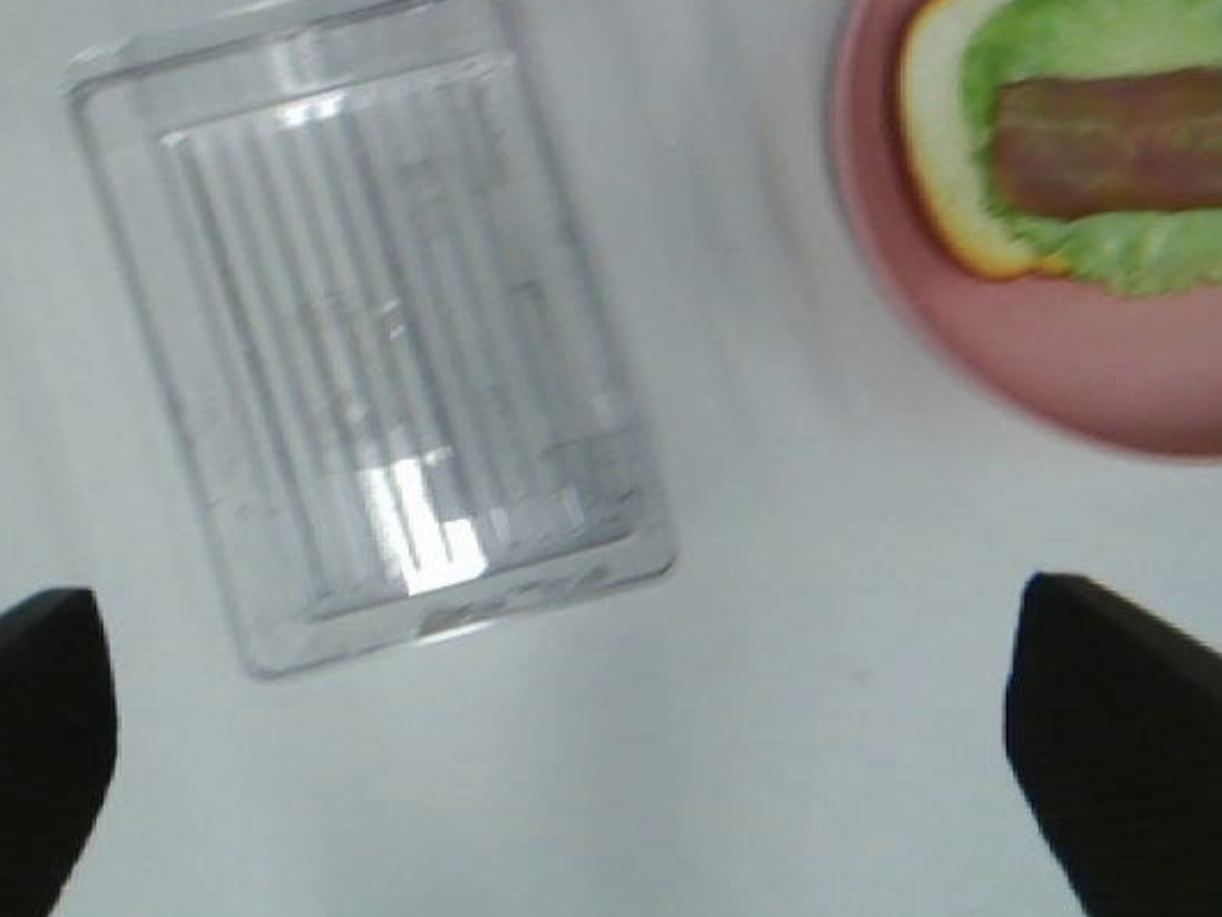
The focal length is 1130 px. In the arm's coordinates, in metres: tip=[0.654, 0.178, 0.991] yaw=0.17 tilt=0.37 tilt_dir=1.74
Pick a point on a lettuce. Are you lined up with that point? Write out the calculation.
Lettuce: pixel (1128, 5)
Where the gripper would land: (544, 458)
Gap right in the picture ≈ 0.181 m
Gap up in the picture ≈ 0.149 m
Picture right, in the arm's axes = (cos(yaw), sin(yaw)) = (cos(0.17), sin(0.17)) = (0.986, 0.169)
Picture up, in the arm's axes = (-sin(yaw), cos(yaw)) = (-0.169, 0.986)
Move = gap right × picture right + gap up × picture up = 0.181 × (0.986, 0.169) + 0.149 × (-0.169, 0.986) = (0.153, 0.178) m
Target = tip + move = (0.654, 0.178) + (0.153, 0.178) = (0.807, 0.356) m
Length of the move = √(0.153² + 0.178²) = 0.235 m
Lined up (within 0.02 m)? 0.235 ≥ 0.02, so no
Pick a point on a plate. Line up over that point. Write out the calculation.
Plate: pixel (1190, 373)
Where the gripper would land: (544, 458)
Gap right in the picture ≈ 0.213 m
Gap up in the picture ≈ 0.033 m
Picture right, in the arm's axes = (cos(yaw), sin(yaw)) = (cos(0.17), sin(0.17)) = (0.986, 0.169)
Picture up, in the arm's axes = (-sin(yaw), cos(yaw)) = (-0.169, 0.986)
Move = gap right × picture right + gap up × picture up = 0.213 × (0.986, 0.169) + 0.033 × (-0.169, 0.986) = (0.204, 0.069) m
Target = tip + move = (0.654, 0.178) + (0.204, 0.069) = (0.858, 0.247) m
Length of the move = √(0.204² + 0.069²) = 0.215 m
Lined up before moving (within 0.02 m)? 0.215 ≥ 0.02, so no
